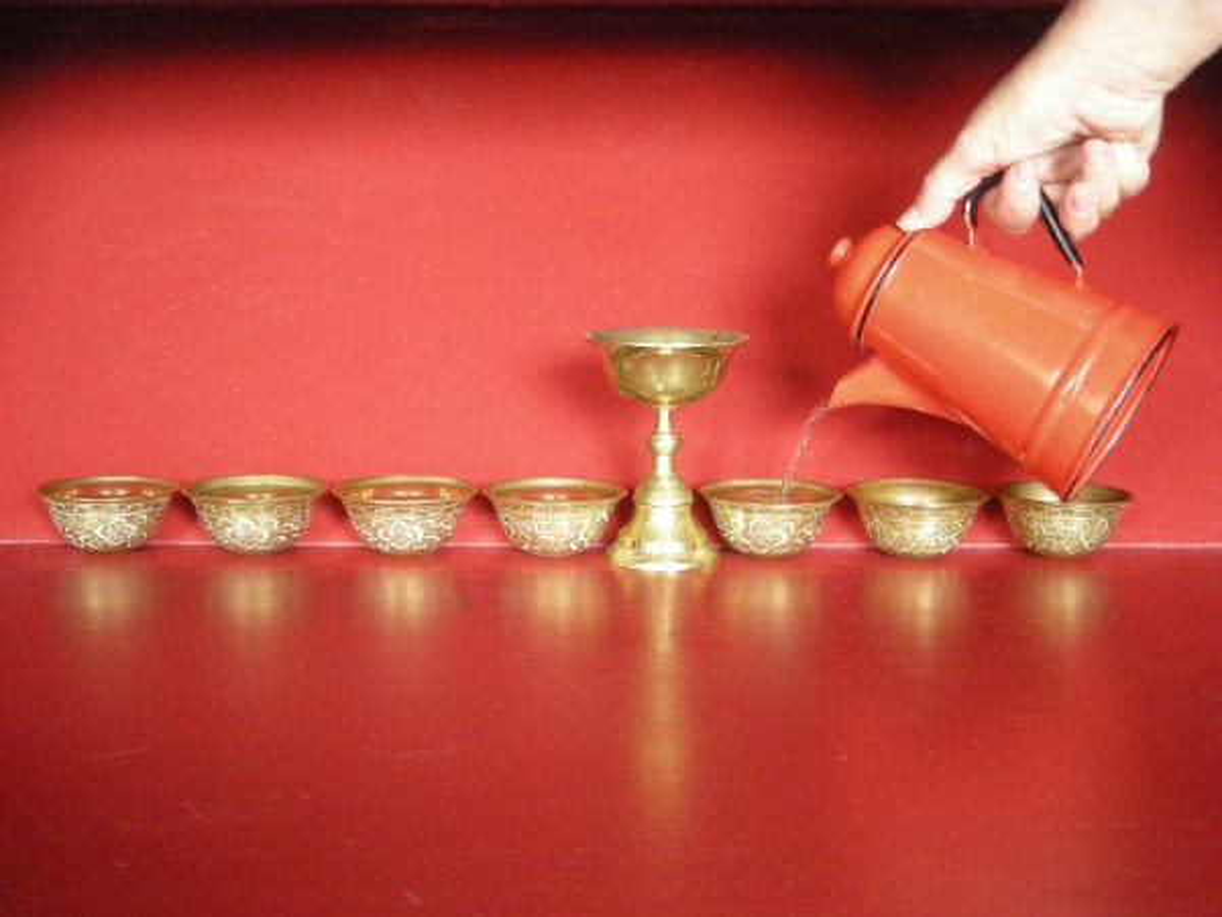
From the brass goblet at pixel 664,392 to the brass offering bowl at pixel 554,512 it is ninety-four millimetres.
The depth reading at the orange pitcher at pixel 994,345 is nine hundred eleven millimetres.
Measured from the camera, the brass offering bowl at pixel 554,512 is one thousand ninety-one millimetres away.
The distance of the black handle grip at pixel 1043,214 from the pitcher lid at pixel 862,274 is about ninety-two millimetres.
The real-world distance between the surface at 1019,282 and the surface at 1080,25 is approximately one hundred thirty-two millimetres.
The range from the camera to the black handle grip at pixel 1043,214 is nine hundred twenty-seven millimetres.
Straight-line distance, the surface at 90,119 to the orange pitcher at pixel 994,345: five hundred sixty-two millimetres.
